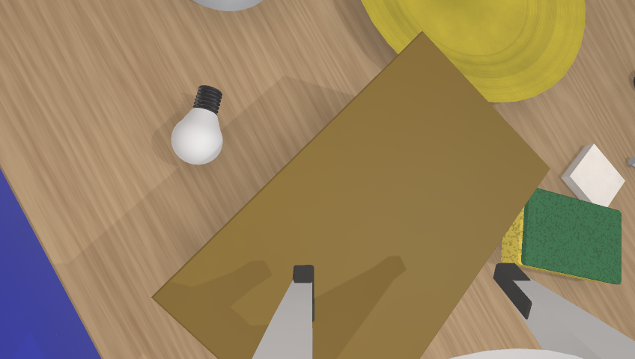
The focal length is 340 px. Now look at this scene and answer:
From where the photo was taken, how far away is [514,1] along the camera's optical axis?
0.338 m

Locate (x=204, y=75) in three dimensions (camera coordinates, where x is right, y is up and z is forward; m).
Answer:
(-0.084, 0.078, 0.253)

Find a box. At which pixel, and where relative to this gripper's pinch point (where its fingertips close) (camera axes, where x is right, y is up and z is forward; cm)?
(368, 221), offset (-1.0, 1.6, 3.1)

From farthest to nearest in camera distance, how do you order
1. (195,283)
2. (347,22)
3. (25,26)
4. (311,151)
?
(347,22)
(25,26)
(311,151)
(195,283)

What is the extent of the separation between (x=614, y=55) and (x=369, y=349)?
0.426 metres

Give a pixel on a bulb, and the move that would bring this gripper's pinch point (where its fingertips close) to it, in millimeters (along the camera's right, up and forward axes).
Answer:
(200,129), offset (-109, 68, 81)

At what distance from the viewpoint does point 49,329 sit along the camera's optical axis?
0.363 metres

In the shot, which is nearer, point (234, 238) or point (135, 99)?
point (234, 238)

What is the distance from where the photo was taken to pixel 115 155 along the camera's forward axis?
229mm

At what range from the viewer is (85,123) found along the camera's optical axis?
0.746 feet

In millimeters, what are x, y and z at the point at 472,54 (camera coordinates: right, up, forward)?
(144, 117, 314)

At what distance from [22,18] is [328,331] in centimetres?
28.1

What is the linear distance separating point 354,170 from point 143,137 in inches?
6.22

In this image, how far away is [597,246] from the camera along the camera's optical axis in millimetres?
285

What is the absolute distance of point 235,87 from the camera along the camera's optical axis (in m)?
0.257

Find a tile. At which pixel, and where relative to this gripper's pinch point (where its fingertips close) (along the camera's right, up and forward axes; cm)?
[593,177], offset (22.9, 3.8, 18.8)

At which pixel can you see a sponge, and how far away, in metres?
[566,238], 0.278 metres

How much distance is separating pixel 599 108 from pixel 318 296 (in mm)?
375

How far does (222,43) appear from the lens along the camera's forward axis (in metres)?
0.260

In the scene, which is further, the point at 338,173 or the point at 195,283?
the point at 338,173

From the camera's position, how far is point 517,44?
0.328m
